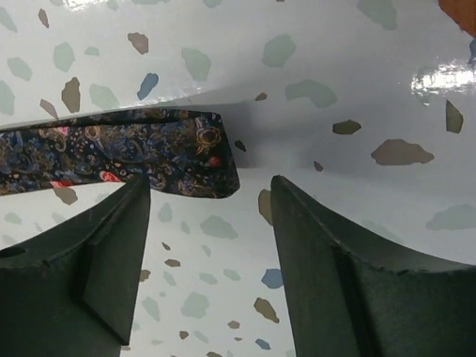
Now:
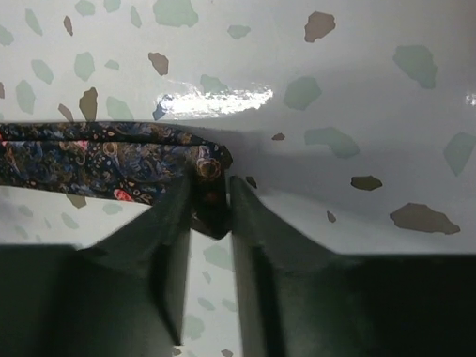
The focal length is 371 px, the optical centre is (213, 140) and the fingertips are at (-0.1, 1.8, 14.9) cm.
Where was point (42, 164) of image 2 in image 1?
[24, 154]
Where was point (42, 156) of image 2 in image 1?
[23, 146]
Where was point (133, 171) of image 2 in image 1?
[119, 152]
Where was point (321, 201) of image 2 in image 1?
[307, 153]
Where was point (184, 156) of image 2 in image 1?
[178, 131]
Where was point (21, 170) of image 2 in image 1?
[1, 164]
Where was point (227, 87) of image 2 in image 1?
[208, 57]
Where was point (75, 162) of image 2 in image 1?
[55, 150]
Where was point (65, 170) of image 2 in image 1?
[46, 158]
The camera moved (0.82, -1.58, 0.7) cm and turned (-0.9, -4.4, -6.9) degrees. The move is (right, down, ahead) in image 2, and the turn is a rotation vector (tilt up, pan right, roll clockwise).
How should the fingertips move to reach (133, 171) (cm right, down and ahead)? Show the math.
Same point in image 1: (119, 152)
Lens distortion: small
With the camera's turn undone = (119, 152) rotated by (0.9, 4.4, 6.9) degrees = (148, 137)
Parallax in y = 137 − 171 = -34 px
Pixels from centre = 137 − 140 = -3 px
Depth = (focal length × move down − pixels from centre × move ahead) / parallax = (371 × (-1.58) − (-3) × 0.7) / (-34) = (-586.18 − (-2.1)) / (-34) = -584.08 / (-34) = 17.2 cm
Right of the camera = (x − centre x) × depth / focal length = (133 − 213) × 17.2 / 371 = -3.7 cm
Down from the camera = (y − centre y) × depth / focal length = (171 − 140) × 17.2 / 371 = 1.4 cm
Offset = (right, down, depth) − fingertips = (-3.7, 1.4, 17.2) − (-0.1, 1.8, 14.9) = (-3.6, -0.4, 2.3) cm
If I closed now, would that point be between the fingertips? no
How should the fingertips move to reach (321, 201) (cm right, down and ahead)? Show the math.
Same point in image 1: (307, 153)
Lens distortion: small
With the camera's turn undone = (307, 153) rotated by (0.9, 4.4, 6.9) degrees = (336, 161)
Parallax in y = 161 − 201 = -40 px
Pixels from centre = 161 − 140 = 21 px
Depth = (focal length × move down − pixels from centre × move ahead) / parallax = (371 × (-1.58) − 21 × 0.7) / (-40) = (-586.18 − 14.7) / (-40) = -600.88 / (-40) = 15.0 cm
Right of the camera = (x − centre x) × depth / focal length = (321 − 213) × 15.0 / 371 = 4.4 cm
Down from the camera = (y − centre y) × depth / focal length = (201 − 140) × 15.0 / 371 = 2.5 cm
Offset = (right, down, depth) − fingertips = (4.4, 2.5, 15.0) − (-0.1, 1.8, 14.9) = (4.5, 0.7, 0.1) cm
If I closed now, would that point be between the fingertips? maybe
